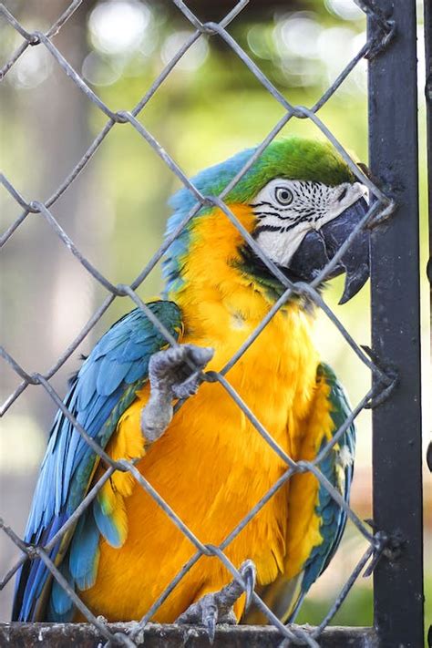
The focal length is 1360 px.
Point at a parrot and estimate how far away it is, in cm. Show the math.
Location: (209, 416)
Edge pixels: (128, 620), (318, 142)
Size in pixels = sqrt((318 - 128)^2 + (620 - 142)^2) = 514 px
Real size: about 36.0 cm
Depth = focal length * real size / size in pixels = 1360 * 36.0 / 514 = 95.3 cm
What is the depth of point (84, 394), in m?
0.918
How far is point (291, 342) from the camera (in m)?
0.966
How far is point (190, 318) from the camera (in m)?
0.947
